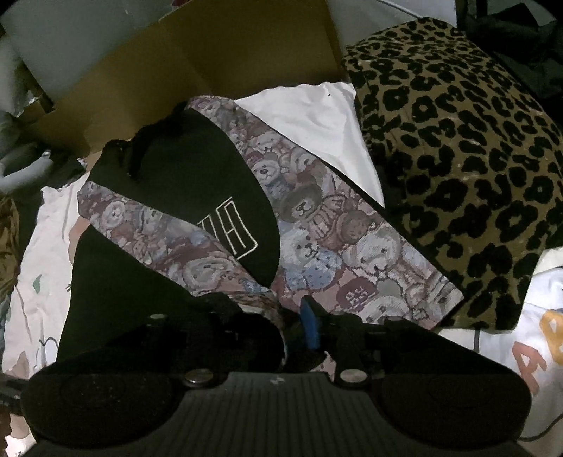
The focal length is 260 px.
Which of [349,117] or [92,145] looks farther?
[92,145]

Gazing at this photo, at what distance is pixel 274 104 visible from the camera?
0.335m

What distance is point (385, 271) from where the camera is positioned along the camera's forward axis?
0.156m

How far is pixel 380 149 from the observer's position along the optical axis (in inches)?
6.67

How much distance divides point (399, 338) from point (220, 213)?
8.01 inches

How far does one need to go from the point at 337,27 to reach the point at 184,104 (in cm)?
30.0

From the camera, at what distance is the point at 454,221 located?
142 mm

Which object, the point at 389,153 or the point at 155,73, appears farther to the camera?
the point at 155,73

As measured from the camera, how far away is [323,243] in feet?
0.611

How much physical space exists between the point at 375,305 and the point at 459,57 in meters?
0.262

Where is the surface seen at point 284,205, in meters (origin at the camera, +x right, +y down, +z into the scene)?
(0.005, -0.024, 0.222)

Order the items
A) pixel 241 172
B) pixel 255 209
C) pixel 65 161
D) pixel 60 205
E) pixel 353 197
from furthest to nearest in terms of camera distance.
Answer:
pixel 65 161
pixel 60 205
pixel 241 172
pixel 255 209
pixel 353 197

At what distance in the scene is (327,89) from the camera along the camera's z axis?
0.321m

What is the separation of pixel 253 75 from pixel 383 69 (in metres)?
0.248

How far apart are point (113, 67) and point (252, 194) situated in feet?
1.491

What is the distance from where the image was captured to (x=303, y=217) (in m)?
0.207

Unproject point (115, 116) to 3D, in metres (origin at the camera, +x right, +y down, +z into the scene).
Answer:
(-0.395, -0.287, 0.497)

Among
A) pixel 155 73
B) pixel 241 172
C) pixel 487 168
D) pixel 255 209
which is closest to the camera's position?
pixel 487 168

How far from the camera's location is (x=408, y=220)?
0.168 m

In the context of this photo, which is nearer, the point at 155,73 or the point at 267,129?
the point at 267,129

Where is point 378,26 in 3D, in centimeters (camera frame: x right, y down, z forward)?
(14.3, -29.7, 26.5)

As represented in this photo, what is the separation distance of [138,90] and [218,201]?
387 millimetres

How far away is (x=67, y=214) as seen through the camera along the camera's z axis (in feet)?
1.411
